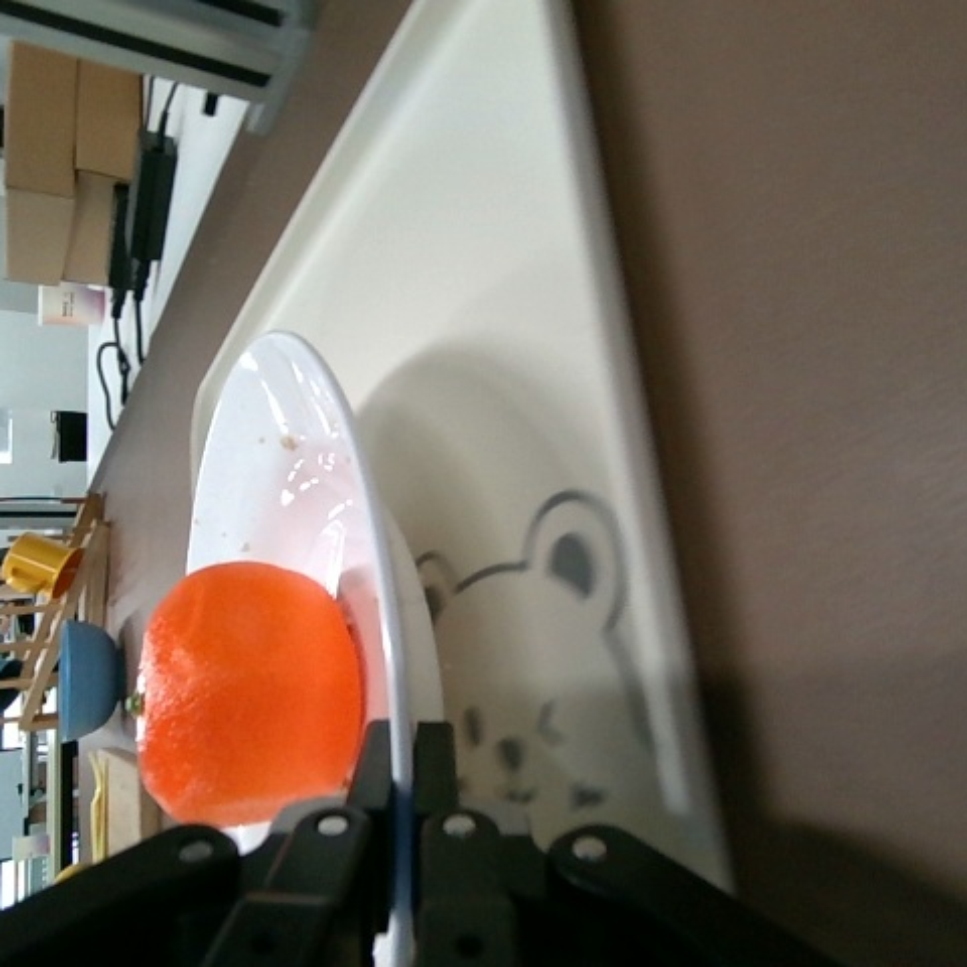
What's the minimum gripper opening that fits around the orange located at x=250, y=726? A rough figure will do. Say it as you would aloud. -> fifty-seven millimetres
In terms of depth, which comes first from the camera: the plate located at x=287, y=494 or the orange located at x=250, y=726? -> the orange
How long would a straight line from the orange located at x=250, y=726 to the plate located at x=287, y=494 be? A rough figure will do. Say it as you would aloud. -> eighty millimetres
